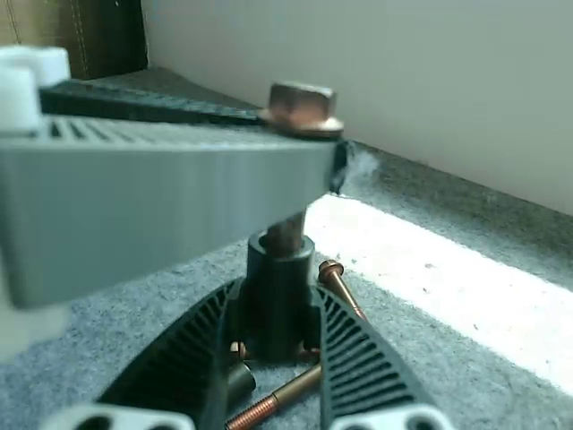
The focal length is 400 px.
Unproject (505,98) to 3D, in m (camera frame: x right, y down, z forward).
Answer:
(0.211, -0.118, 0.409)

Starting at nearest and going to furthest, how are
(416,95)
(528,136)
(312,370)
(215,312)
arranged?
(215,312), (312,370), (528,136), (416,95)

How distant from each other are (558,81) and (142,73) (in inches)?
24.23

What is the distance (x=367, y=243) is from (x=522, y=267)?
0.427ft

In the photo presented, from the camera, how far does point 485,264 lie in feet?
1.118

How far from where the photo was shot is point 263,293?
11.2cm

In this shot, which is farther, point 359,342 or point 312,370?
point 312,370

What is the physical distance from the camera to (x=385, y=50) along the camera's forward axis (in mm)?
463

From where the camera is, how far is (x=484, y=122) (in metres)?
0.430

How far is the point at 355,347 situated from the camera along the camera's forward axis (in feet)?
0.311

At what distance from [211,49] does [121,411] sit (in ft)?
2.098

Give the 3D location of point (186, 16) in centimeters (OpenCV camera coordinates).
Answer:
(-17.2, -31.1, 63.3)

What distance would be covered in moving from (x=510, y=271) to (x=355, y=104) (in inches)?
10.99

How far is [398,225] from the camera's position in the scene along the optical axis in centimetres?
37.9

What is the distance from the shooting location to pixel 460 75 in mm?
425

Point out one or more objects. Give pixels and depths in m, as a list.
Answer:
- loose bolt [340, 285]: 0.292 m

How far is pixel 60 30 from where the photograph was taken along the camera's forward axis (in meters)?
0.625

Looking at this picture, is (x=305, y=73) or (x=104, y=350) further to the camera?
(x=305, y=73)
